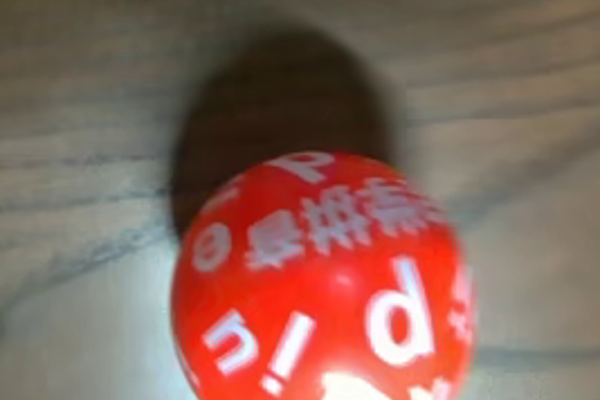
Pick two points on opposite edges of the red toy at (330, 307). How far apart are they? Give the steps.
Real span ≈ 5.6 cm
Opposite edges: (180, 357), (464, 263)
Span in the image = √((464 − 180)² + (357 − 263)²) = 299 px
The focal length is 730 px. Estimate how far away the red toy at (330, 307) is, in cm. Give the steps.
Depth = focal length × real span / span in the image = 730 × 5.6 / 299 = 13.7 cm
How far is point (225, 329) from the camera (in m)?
0.130
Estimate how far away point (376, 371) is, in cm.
12.4
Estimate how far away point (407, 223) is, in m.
0.135
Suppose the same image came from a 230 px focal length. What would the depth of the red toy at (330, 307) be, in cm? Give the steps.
Depth = focal length × real span / span in the image = 230 × 5.6 / 299 = 4.3 cm
